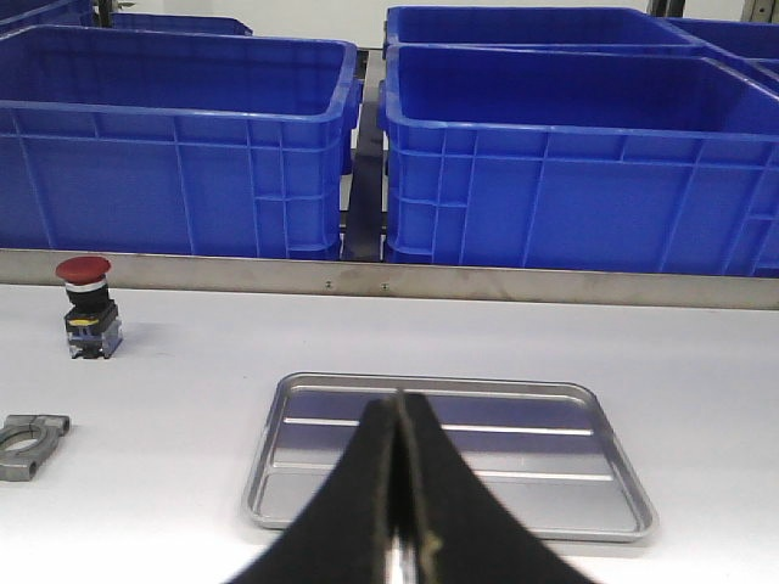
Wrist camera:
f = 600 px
Question: You're trying to reach the tray at (539, 443). Move left or right? Use a full sentence.
Answer: From the hand's current position, the tray at (539, 443) is to the right.

Question: Vertically, in the gripper's view, how far is the tray at (539, 443) from the jaws' center line? Use a full sentence.
Answer: The TCP, moving up or down in the tool frame to center on the tray at (539, 443), needs to go 178 millimetres down.

Question: If the gripper moves 100 millimetres in the direction it points, is it still short of the tray at (539, 443), or not?
Answer: Yes.

